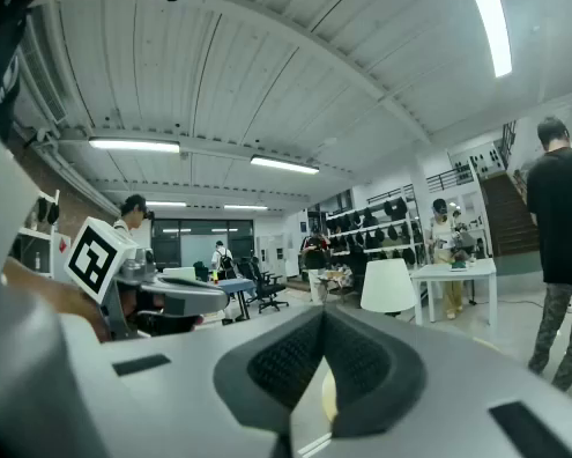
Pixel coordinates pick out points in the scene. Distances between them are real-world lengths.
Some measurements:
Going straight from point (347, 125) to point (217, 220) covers 4.6 meters.
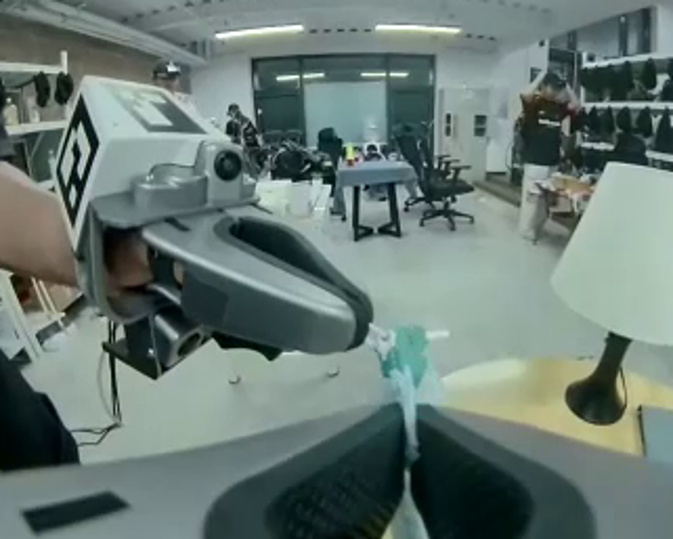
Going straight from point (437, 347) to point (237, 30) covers 4.8 meters.
